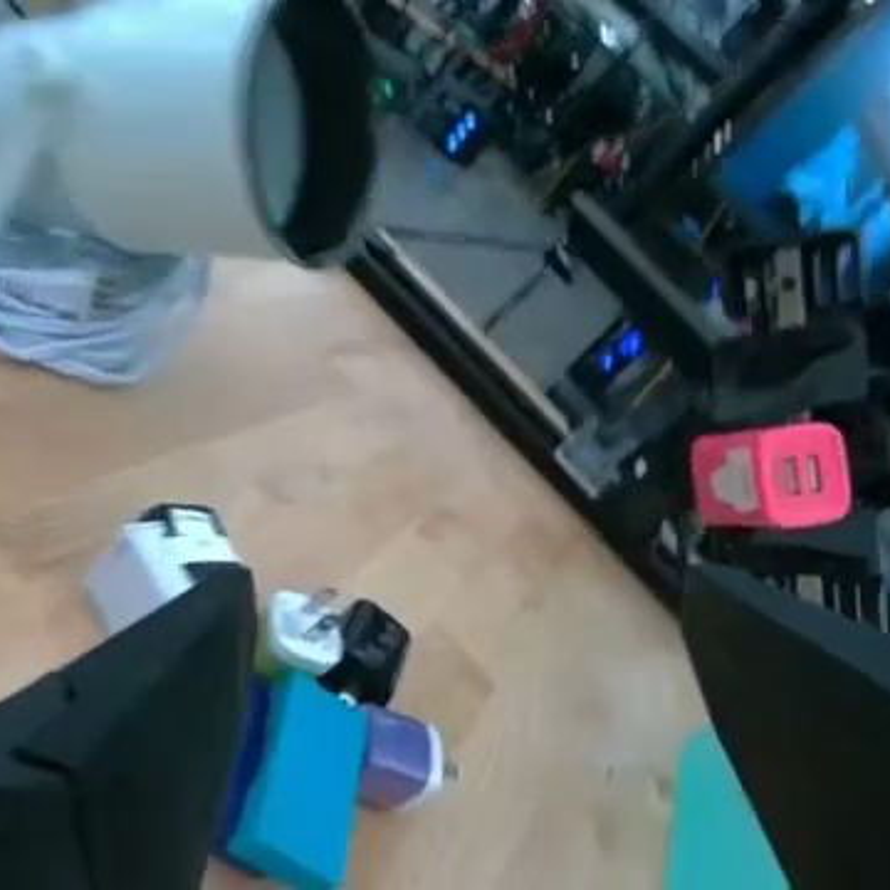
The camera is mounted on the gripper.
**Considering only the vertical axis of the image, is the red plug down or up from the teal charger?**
up

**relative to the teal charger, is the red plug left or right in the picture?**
right

